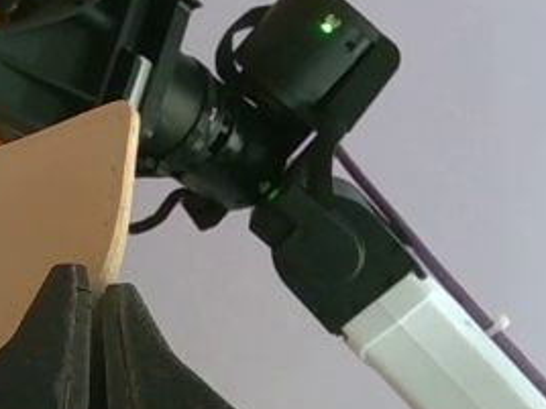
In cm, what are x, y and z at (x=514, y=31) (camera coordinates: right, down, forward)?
(23.8, -17.7, 94.6)

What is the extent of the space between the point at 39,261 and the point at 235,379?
2.499 ft

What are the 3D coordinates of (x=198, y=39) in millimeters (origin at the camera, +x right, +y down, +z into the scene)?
(-83, -179, 953)

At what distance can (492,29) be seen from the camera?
3.103 ft

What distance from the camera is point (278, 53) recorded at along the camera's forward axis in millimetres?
445

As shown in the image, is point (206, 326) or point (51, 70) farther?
point (206, 326)

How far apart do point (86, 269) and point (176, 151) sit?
298mm

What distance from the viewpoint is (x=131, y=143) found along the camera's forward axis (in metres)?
0.167

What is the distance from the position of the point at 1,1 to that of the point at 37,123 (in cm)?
12.9

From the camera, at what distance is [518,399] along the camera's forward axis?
0.481m

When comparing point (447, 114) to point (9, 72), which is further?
point (447, 114)

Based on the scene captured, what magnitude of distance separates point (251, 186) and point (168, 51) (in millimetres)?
99

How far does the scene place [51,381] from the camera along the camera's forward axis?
0.091m

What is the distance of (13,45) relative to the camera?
362 millimetres

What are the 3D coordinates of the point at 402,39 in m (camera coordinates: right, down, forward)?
(0.128, -0.171, 0.945)

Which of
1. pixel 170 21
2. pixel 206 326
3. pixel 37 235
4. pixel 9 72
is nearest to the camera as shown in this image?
pixel 37 235

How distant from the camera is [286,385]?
90.0 centimetres

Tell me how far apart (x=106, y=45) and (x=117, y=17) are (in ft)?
0.047

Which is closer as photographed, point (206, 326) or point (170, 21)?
point (170, 21)

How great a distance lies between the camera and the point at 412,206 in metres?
0.922

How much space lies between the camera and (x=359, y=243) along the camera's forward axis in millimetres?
458

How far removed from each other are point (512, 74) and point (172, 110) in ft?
1.967

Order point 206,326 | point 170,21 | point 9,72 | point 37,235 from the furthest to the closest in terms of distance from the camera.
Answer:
point 206,326
point 170,21
point 9,72
point 37,235
